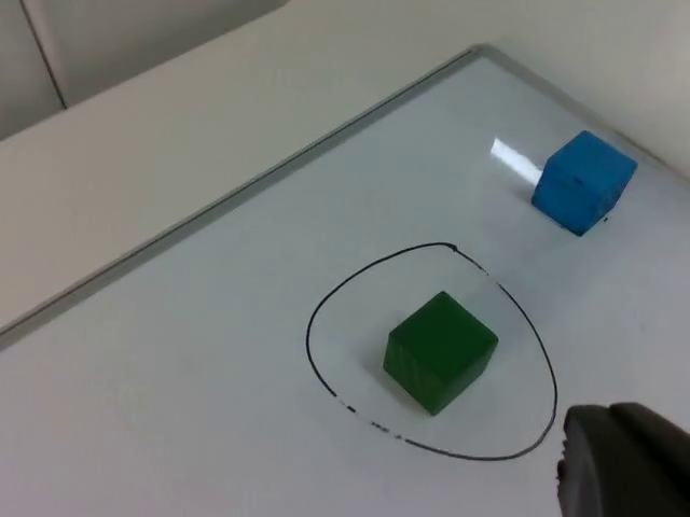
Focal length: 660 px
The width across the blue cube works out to 2.5 in.
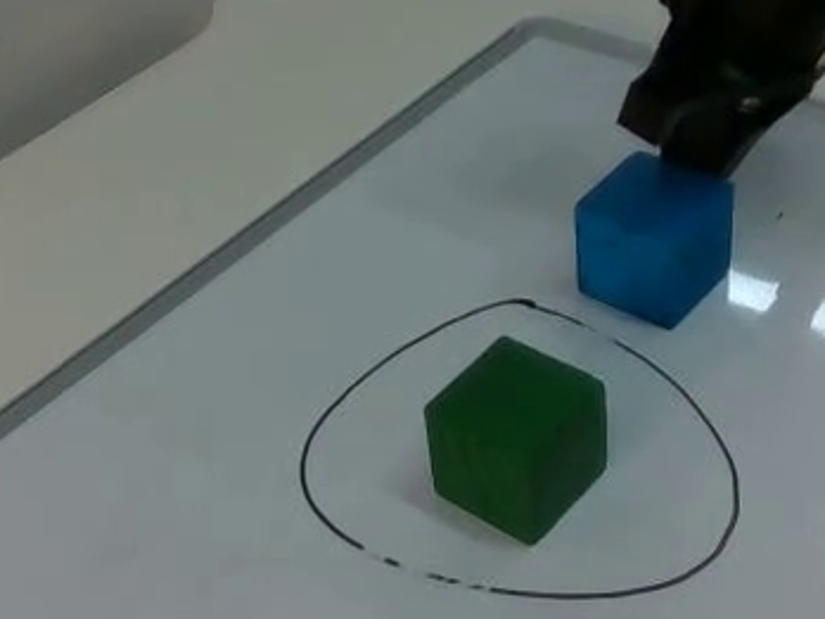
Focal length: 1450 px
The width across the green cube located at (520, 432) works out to 2.8 in.
